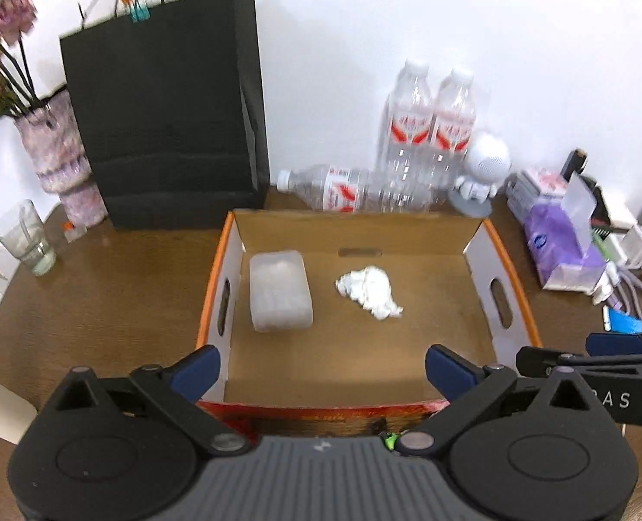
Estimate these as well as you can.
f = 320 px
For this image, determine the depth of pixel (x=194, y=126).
Approximately 33.6 cm
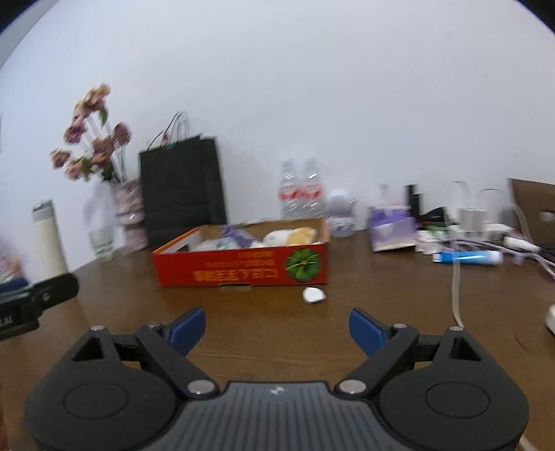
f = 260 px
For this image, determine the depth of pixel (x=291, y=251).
Approximately 40.7 cm
